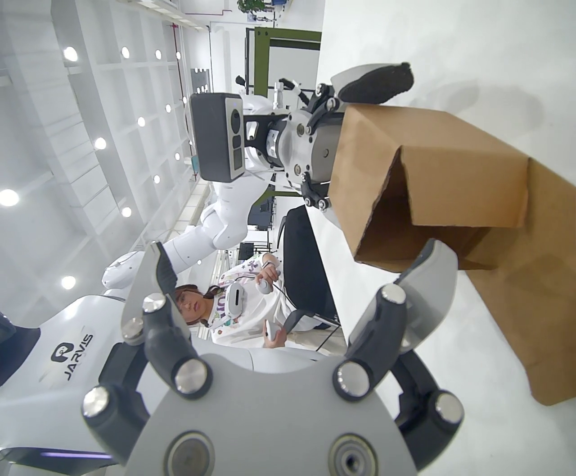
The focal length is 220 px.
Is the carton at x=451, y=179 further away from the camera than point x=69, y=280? No.
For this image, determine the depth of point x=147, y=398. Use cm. About 31.8 cm.
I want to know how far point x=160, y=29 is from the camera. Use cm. About 559.2 cm.
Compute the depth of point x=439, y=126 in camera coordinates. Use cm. About 12.2 cm.
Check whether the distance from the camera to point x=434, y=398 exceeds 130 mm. No.
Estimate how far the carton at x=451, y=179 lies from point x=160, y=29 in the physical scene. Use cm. About 851.0 cm.
